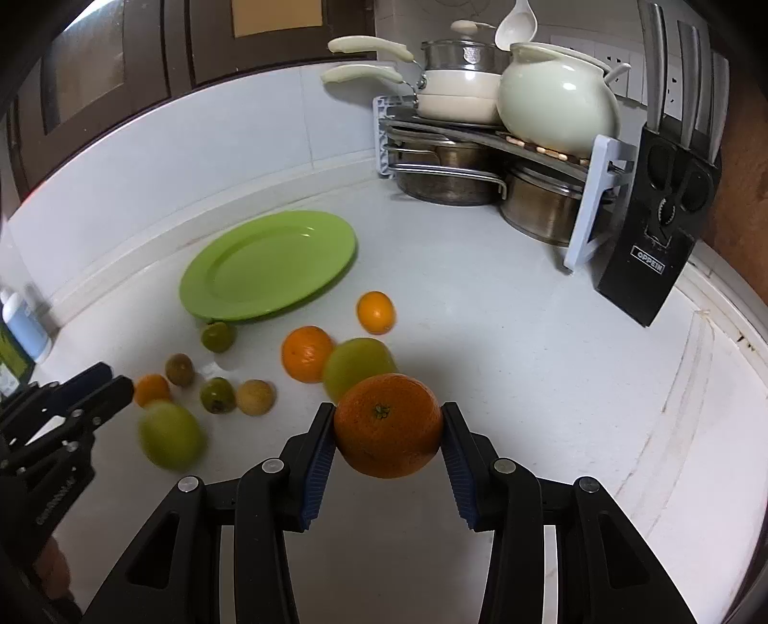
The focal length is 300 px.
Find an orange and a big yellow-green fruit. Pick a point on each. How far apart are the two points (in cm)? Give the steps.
Orange: at (388, 421), depth ≈ 9.7 cm
Big yellow-green fruit: at (172, 438), depth ≈ 15.6 cm
Offset across the image ≈ 15.8 cm
Depth offset = 15.6 − 9.7 = 5.9 cm
Distance = √(offset across the image² + depth offset²) = √(15.8² + 5.9²) = 16.9 cm
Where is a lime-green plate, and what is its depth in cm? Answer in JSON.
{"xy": [273, 260], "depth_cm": 33.3}
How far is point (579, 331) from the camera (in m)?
0.243
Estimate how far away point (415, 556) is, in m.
0.132
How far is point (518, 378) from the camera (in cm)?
21.3
